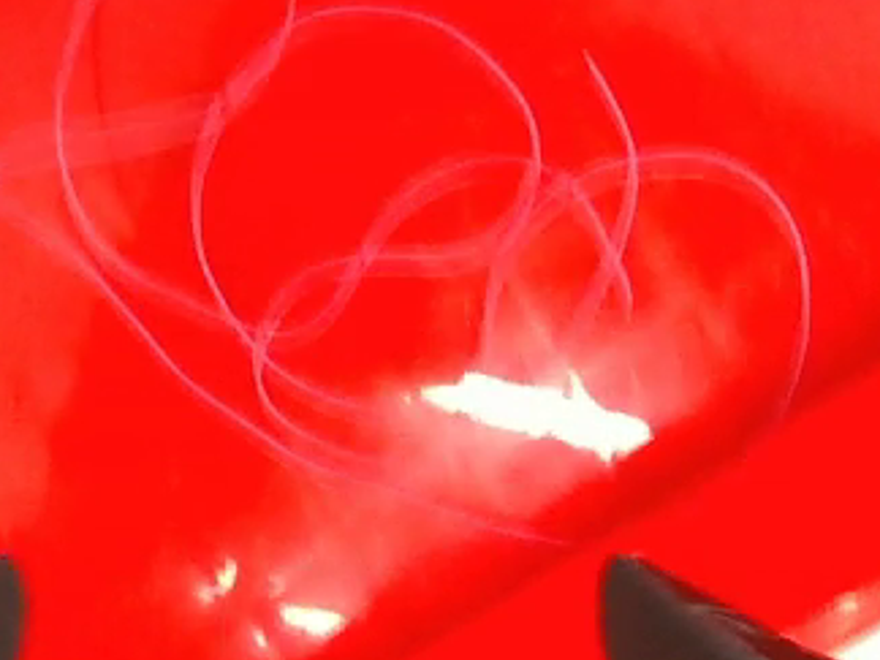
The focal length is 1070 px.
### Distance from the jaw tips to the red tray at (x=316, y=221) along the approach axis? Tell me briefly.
5.9 inches from the fingertips.

